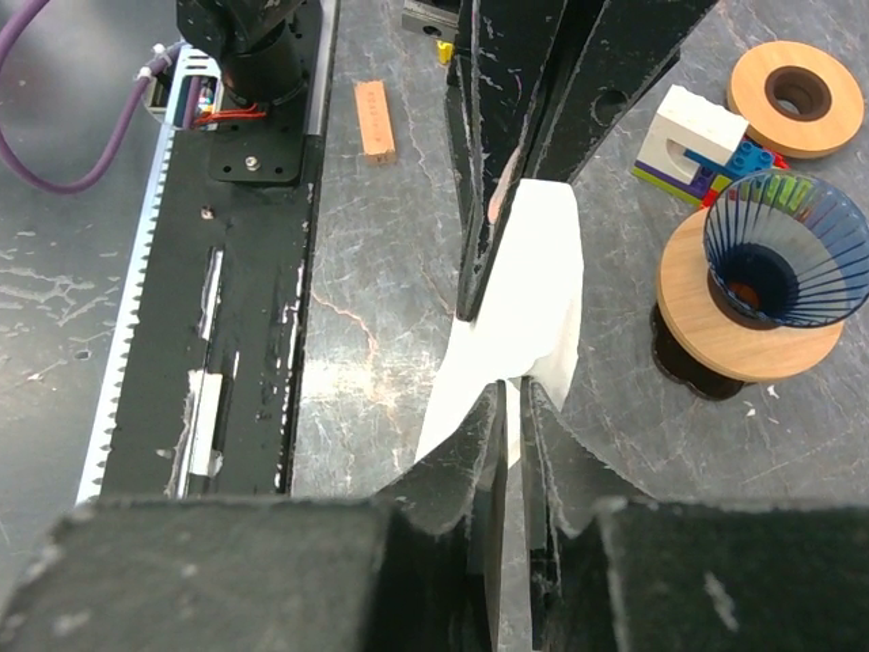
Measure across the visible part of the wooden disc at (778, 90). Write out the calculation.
Actual size: about 12.0 cm
Edges: (733, 68), (857, 130)
Size in the image = sqrt((857 - 733)^2 + (130 - 68)^2) = 139 px
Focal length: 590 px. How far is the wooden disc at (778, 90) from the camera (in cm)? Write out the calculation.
Depth = focal length * actual size / size in the image = 590 * 12.0 / 139 = 50.9 cm
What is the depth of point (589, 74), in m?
0.134
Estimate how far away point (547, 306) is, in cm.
16.9
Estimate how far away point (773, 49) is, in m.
0.529
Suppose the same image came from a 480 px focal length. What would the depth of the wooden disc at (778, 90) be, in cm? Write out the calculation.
Depth = focal length * actual size / size in the image = 480 * 12.0 / 139 = 41.4 cm
